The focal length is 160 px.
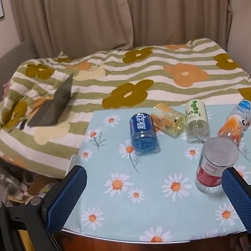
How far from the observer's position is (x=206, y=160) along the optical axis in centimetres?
23.2

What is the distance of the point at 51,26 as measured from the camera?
1.347 m

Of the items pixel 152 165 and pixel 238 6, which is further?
pixel 238 6

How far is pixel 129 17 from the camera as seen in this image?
1175 mm

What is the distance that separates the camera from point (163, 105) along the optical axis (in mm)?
431

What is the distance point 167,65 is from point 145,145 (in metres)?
0.813

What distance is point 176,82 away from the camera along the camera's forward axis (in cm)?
89.9

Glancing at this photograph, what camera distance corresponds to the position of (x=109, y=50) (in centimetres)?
146.4

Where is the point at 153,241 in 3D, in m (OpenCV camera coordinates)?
(0.043, 0.227, 0.251)

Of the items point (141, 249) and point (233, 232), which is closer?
point (233, 232)

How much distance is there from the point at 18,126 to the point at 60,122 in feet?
1.222

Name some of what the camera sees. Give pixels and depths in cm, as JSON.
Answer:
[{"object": "daisy tablecloth", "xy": [156, 196], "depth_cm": 32.1}, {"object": "red label", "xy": [213, 167], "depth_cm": 22.4}, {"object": "half-open laptop", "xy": [55, 108], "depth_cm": 80.2}, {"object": "striped flower quilt", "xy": [143, 76], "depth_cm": 97.1}]

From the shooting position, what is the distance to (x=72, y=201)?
91 mm

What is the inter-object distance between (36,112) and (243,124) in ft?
3.730

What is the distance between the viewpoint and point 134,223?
28.7cm

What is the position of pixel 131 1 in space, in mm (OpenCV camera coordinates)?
(0, -1116, 1145)

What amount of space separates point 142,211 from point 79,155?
0.759 ft

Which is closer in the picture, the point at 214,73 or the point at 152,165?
the point at 152,165
